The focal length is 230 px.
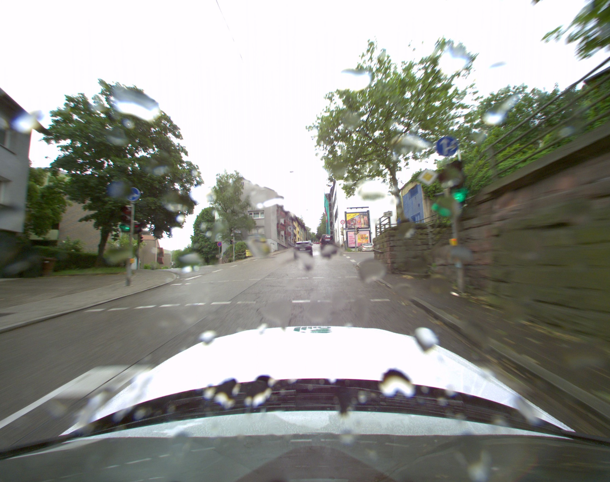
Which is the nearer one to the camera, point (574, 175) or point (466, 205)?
point (574, 175)

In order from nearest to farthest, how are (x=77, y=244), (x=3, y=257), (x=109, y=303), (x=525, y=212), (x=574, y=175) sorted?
(x=574, y=175), (x=525, y=212), (x=109, y=303), (x=3, y=257), (x=77, y=244)

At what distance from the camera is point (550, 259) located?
3527 millimetres

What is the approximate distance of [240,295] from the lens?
6.96 m

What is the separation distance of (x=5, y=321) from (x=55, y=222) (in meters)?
23.7

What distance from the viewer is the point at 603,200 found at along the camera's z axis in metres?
2.99

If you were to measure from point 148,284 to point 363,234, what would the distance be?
32171 millimetres

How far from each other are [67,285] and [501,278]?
15.2m

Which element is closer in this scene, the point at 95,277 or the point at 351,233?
the point at 95,277

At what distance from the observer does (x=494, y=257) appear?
4.67m

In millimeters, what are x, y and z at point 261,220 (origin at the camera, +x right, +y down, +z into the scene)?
(-8468, -3386, 40515)

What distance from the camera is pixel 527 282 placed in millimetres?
3867

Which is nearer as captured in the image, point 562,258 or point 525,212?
point 562,258

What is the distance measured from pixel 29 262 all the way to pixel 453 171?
18.5m

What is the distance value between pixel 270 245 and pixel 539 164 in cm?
3781

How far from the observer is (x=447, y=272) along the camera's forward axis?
6977 mm

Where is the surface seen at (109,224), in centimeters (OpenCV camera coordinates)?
(-1401, -104, 1601)

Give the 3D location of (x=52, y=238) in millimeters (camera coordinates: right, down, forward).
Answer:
(-28507, -142, 25369)

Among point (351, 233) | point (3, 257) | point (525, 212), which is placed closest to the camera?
point (525, 212)

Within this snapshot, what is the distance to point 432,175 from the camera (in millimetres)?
6309

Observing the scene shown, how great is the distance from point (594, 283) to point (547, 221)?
1.08m

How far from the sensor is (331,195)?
160 feet

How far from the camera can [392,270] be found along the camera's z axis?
32.8ft
